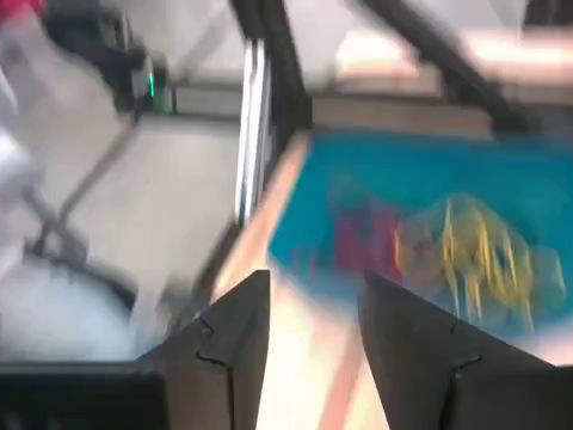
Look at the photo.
How far apart are the jaw tips and the bin at (x=547, y=190)?
21.4 cm.

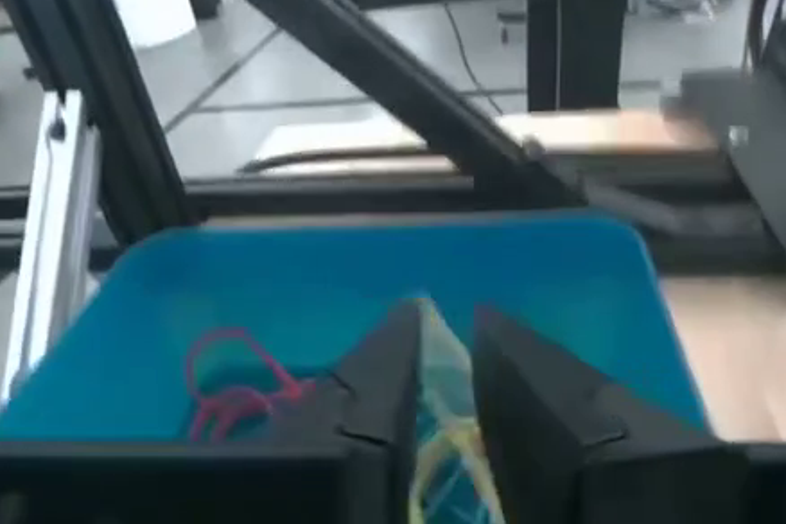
How far apart are the jaw tips and the teal-blue bin at (x=567, y=300)?
10.5 cm.

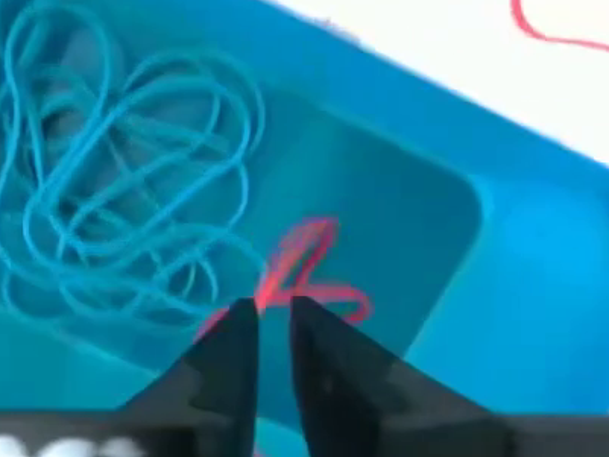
How far apart are the jaw tips and the bin at (x=594, y=260)?
7.8 cm.

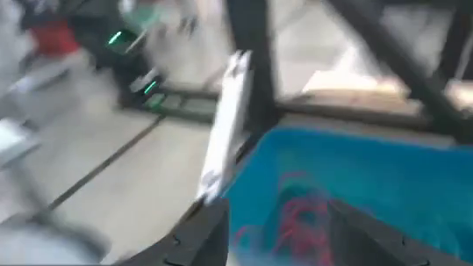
How far apart are the jaw tips and the bin at (x=390, y=190)?
16.5 cm.

